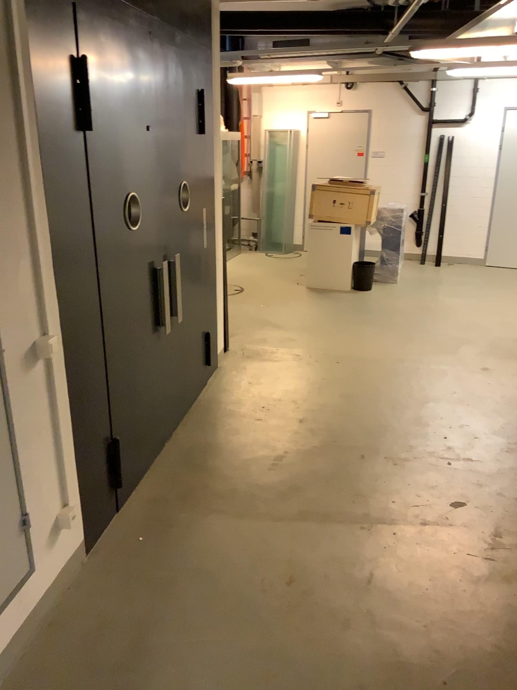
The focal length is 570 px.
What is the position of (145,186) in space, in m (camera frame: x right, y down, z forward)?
(-0.63, -0.85, 3.22)

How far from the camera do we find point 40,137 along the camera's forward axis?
7.03ft

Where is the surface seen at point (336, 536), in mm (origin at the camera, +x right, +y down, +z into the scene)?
(400, 1003, 2900)

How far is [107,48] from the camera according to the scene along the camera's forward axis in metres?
2.58

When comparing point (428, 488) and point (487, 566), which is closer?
point (487, 566)

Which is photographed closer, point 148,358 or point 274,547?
point 274,547

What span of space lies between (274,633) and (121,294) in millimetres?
1750

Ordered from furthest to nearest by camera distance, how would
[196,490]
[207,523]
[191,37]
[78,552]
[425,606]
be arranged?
[191,37] → [196,490] → [207,523] → [78,552] → [425,606]

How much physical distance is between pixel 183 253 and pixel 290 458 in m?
1.58

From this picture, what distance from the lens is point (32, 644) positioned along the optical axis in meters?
2.26

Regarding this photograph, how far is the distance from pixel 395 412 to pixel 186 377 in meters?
1.58

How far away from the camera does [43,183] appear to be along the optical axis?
2170mm

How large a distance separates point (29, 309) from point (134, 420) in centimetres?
131

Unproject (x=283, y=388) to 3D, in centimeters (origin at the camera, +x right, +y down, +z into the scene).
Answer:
(20, 41, 462)

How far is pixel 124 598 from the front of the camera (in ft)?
8.19

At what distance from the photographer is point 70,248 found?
2408 mm

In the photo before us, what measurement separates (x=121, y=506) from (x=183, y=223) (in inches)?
74.9

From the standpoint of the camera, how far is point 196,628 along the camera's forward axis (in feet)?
7.72

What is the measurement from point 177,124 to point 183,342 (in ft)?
4.82

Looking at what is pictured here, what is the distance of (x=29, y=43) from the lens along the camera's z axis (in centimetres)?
203

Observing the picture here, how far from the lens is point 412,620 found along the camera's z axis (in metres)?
2.40

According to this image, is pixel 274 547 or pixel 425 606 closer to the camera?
pixel 425 606

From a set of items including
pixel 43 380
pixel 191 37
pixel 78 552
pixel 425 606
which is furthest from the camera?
pixel 191 37
